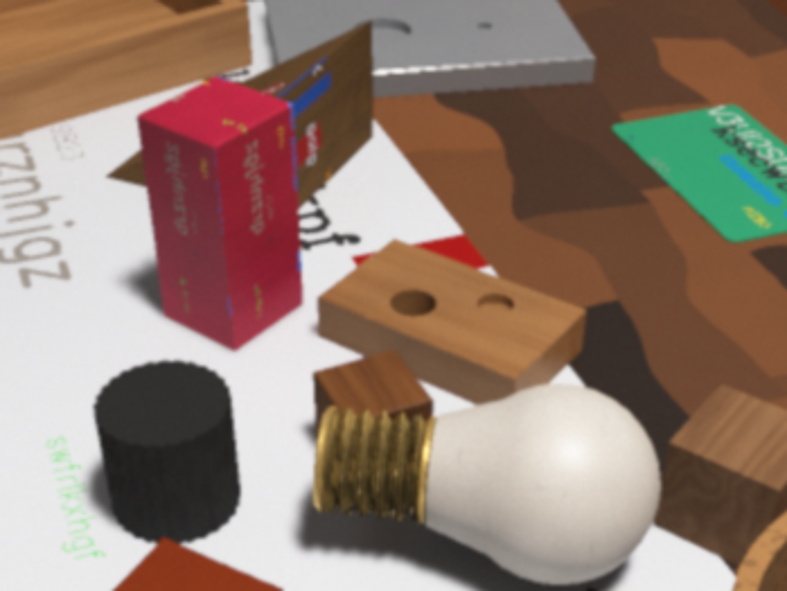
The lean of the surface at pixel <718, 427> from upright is 90 deg.
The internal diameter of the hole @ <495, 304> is 1.0cm.
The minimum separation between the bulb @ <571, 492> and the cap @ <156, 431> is 2.3cm.
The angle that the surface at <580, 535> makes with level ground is 77 deg.
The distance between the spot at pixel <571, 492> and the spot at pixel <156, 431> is 9.5cm.
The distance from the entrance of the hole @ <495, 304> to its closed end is 0.3cm.
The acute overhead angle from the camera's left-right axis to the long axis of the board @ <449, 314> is 35 deg.
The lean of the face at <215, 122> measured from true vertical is 90 deg.
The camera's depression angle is 34 deg.
